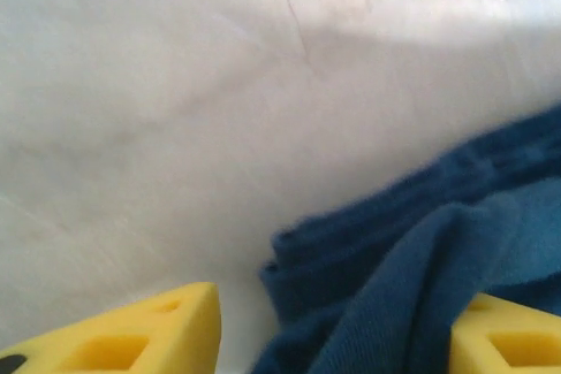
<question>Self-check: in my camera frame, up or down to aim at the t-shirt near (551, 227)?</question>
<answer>Up</answer>
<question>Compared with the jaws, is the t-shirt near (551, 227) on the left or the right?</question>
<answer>Right</answer>
